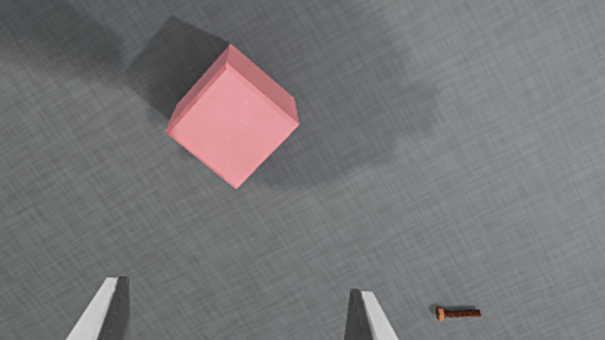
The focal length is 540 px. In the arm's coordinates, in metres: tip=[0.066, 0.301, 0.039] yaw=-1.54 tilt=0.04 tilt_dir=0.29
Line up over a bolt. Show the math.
Bolt: at (457, 314)
Where the gripper would land: (245, 176)
Error right in the picture ≈ 0.087 m
Error up in the picture ≈ -0.070 m
Picture right, in the arm's axes = (cos(yaw), sin(yaw)) = (cos(-1.54), sin(-1.54)) = (0.031, -1.000)
Picture up, in the arm's axes = (-sin(yaw), cos(yaw)) = (1.000, 0.031)
Move = error right * picture right + error up * picture up = 0.087 * (0.031, -1.000) + (-0.070) * (1.000, 0.031) = (-0.067, -0.089) m
Target = tip + move = (0.066, 0.301) + (-0.067, -0.089) = (-0.001, 0.212) m
Distance to move = sqrt((-0.067)^2 + (-0.089)^2) = 0.111 m
Lined up to begin with (within 0.02 m)? 0.111 >= 0.02, so no
